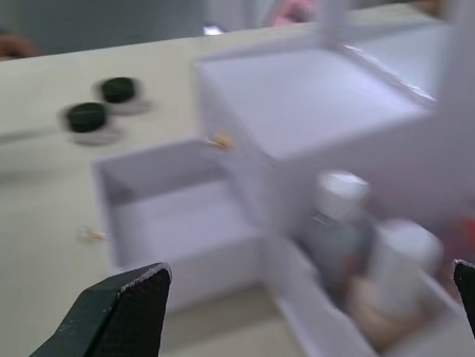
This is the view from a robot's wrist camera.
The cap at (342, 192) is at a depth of 23.2 centimeters.
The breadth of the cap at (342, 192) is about 2.9 centimeters.
